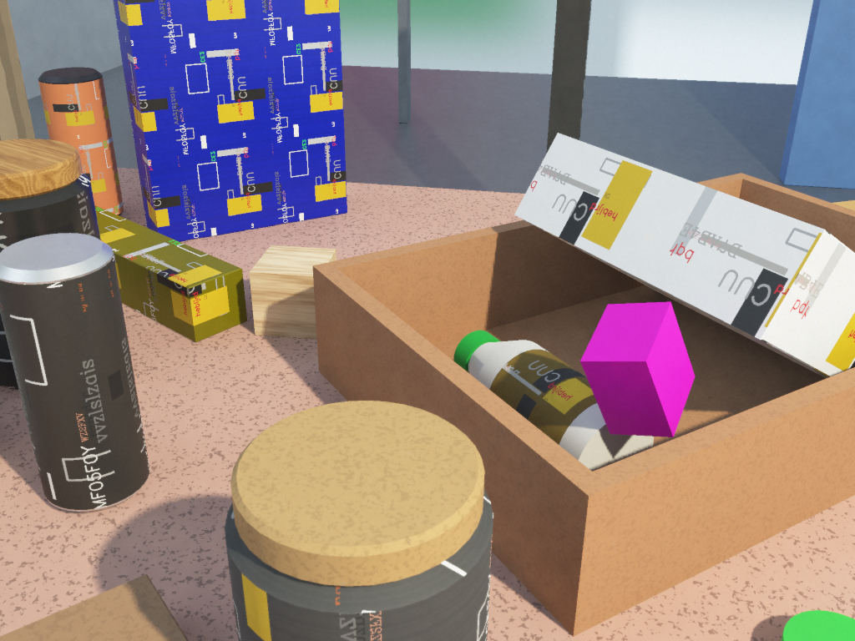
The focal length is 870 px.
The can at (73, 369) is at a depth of 0.403 metres.
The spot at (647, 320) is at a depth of 0.399 metres.
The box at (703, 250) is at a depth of 0.455 metres.
